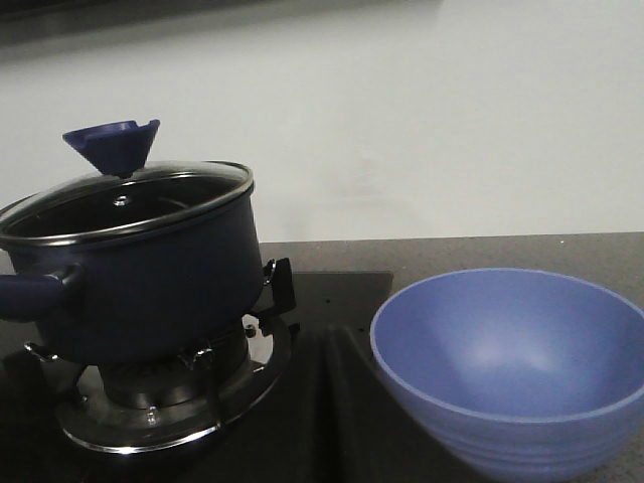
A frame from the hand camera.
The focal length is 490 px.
**Question:** How far into the scene is the point at (x=242, y=405), counting from the camera in centimetres?
**Answer:** 33.8

**Question:** From the point at (x=242, y=405), how far is the point at (x=426, y=463) in centimetres?
**Answer:** 29.6

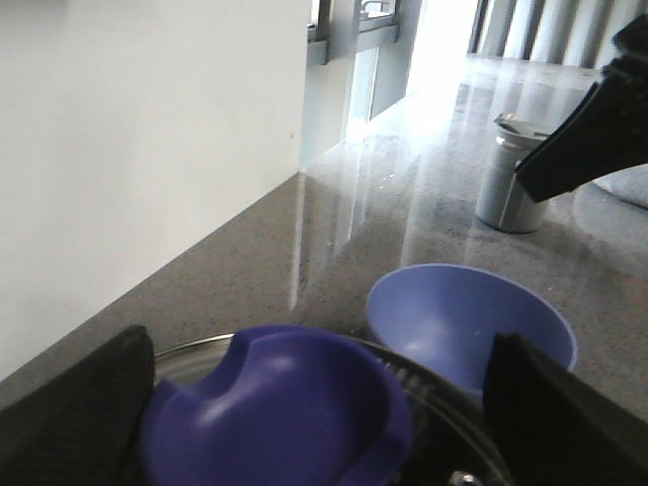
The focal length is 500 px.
**Question:** How far into the scene is the point at (x=215, y=70), counting from the camera in centimetres?
**Answer:** 50.5

**Question:** From the point at (x=6, y=401), how far is the point at (x=72, y=129) in centimetres?
**Answer:** 19.1

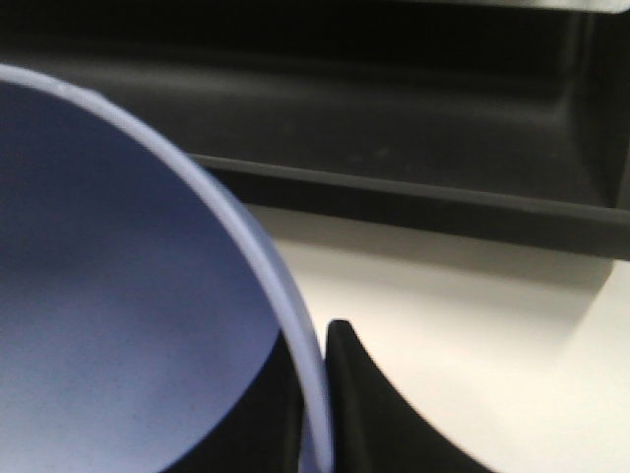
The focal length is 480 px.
**Question:** How far into the scene is the point at (x=234, y=98), counting from the camera in centimetres?
**Answer:** 34.6

**Question:** From the point at (x=349, y=403), how far is the point at (x=53, y=279) in centimetres?
**Answer:** 12.4

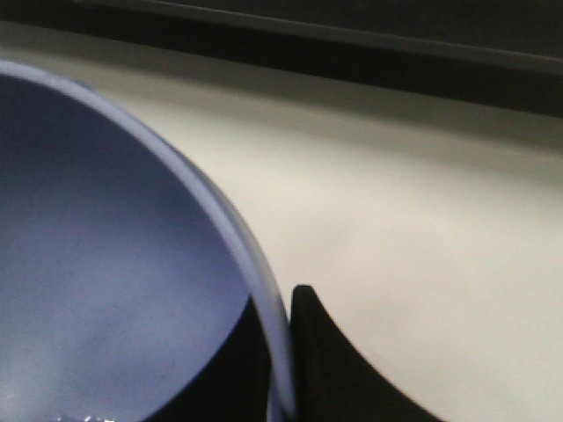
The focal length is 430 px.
**Question:** How far into the scene is the point at (x=410, y=328), counting from the camera in centimetres?
**Answer:** 33.9

**Question:** From the point at (x=346, y=376), how far is the point at (x=252, y=309) in centimetres?
**Answer:** 3.2

